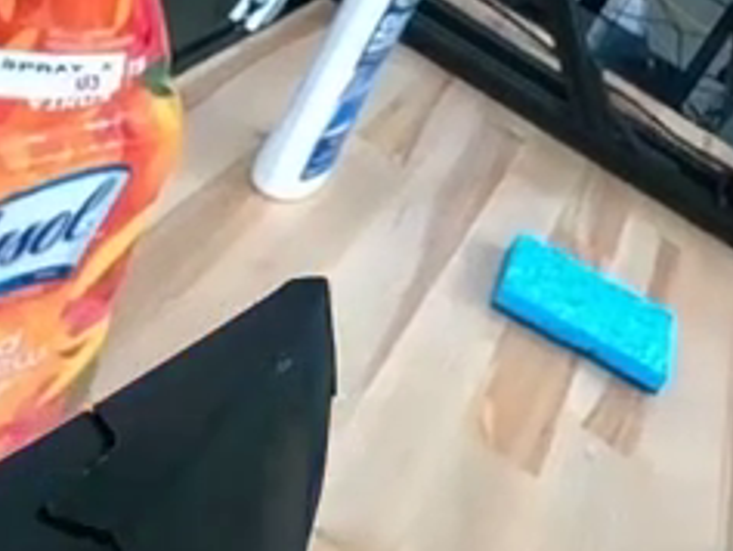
> Is point x=341, y=32 less than 100 cm from the camera?
A) No B) Yes
B
> Which is closest to the camera between point x=471, y=434 and point x=233, y=533?
A) point x=233, y=533 B) point x=471, y=434
A
> Which one is more in the foreground, point x=592, y=75 or point x=239, y=543?
A) point x=592, y=75 B) point x=239, y=543
B
> Guess how far point x=326, y=143 is from the lens.
A) 103.0 cm B) 13.4 cm C) 52.1 cm D) 26.4 cm
C
> What's the distance from my viewpoint to point x=344, y=264?
A) 15.0 cm B) 95.8 cm C) 27.9 cm D) 51.7 cm
D
